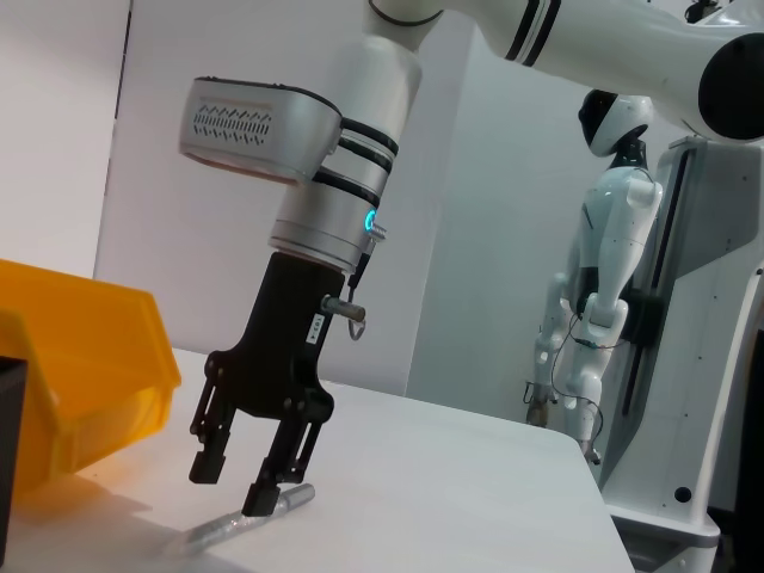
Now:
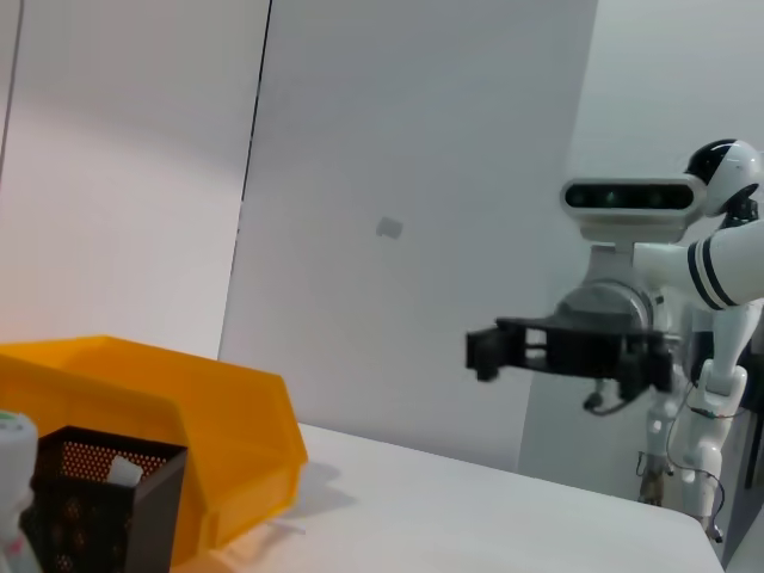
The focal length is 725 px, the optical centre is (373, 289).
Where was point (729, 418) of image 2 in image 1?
[610, 348]
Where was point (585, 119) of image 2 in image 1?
[486, 56]
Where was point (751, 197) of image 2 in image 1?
[640, 138]
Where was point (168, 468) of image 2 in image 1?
[4, 382]
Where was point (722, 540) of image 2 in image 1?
[600, 462]
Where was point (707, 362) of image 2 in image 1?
[591, 295]
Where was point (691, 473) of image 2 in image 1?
[573, 400]
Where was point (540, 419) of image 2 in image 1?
[436, 354]
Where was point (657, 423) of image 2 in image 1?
[543, 354]
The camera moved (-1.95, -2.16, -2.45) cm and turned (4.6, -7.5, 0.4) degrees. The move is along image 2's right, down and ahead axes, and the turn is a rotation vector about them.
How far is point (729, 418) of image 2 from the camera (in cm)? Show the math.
Same point in image 1: (610, 348)
Lens distortion: small
With the camera's turn undone = (610, 348) rotated by (-4.6, 7.5, -0.4) degrees = (724, 410)
Disparity in y = 410 − 418 = -8 px, too small to triangulate
Depth ≈ 174.9 cm
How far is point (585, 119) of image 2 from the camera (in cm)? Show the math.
Same point in image 1: (486, 56)
Lens distortion: small
With the camera's turn undone = (486, 56) rotated by (-4.6, 7.5, -0.4) degrees = (581, 112)
Disparity in y = 112 − 119 = -7 px, too small to triangulate
Depth ≈ 266.1 cm
